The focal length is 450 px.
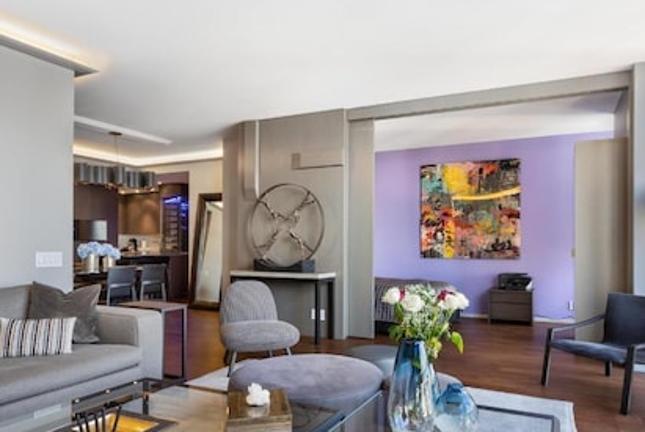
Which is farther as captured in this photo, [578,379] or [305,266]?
[305,266]

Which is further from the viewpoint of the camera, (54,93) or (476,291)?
(476,291)

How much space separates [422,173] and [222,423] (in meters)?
6.06

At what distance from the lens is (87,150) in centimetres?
804

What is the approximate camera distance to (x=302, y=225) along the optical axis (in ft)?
18.5

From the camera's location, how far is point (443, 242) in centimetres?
714

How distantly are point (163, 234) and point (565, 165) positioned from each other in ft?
24.2

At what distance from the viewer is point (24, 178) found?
363 cm

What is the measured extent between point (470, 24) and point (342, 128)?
228 cm

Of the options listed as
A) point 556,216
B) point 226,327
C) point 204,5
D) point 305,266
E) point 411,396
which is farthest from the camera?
point 556,216

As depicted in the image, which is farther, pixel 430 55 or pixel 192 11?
pixel 430 55

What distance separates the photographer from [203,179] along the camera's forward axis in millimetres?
8592

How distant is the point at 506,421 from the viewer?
189 centimetres

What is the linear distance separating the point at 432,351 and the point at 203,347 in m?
3.68

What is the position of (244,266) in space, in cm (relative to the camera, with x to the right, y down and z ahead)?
(-104, 68, 602)

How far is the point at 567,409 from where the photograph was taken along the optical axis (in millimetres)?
2946

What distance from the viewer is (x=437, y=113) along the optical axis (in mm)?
5235

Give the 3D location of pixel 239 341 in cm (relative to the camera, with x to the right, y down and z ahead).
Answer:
(-67, 103, 365)

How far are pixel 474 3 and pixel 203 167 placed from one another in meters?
6.47

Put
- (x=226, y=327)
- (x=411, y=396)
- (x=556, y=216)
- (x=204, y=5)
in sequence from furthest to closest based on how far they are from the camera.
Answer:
(x=556, y=216)
(x=226, y=327)
(x=204, y=5)
(x=411, y=396)

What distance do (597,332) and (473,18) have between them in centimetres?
323

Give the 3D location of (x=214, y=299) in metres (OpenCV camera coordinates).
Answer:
(-1.99, 1.56, 8.37)

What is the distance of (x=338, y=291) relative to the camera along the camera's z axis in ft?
17.7
